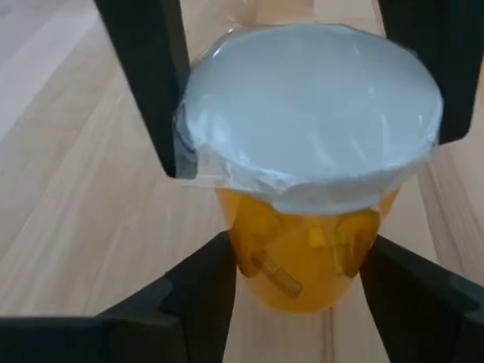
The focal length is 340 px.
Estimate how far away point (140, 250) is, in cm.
15.3
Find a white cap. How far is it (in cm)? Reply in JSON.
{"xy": [313, 108], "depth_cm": 5.8}
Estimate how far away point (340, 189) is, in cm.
5.2
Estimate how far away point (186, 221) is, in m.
0.161
